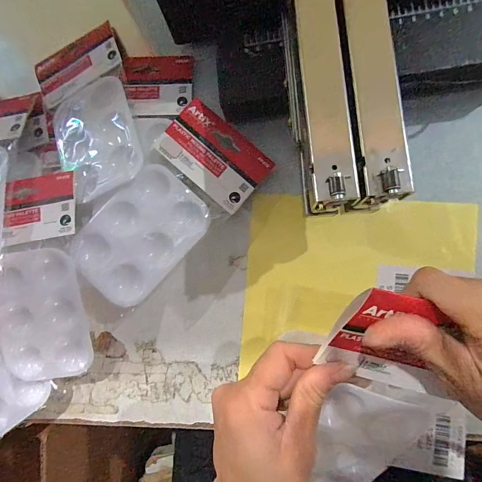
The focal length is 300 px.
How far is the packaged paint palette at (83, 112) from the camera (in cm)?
30.2
